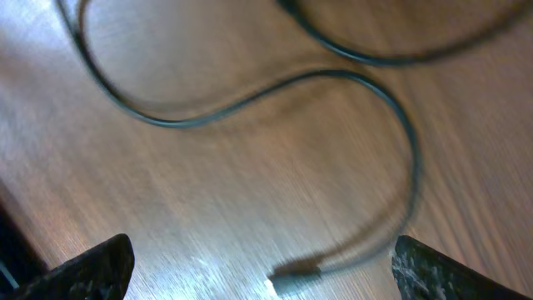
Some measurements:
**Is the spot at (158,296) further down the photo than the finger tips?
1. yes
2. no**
1

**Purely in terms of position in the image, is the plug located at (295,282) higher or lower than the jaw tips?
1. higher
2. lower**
2

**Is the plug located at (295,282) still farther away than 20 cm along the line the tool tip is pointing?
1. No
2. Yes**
1

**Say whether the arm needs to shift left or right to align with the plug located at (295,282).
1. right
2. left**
1

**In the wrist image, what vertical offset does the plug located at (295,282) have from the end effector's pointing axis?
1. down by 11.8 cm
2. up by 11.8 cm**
1

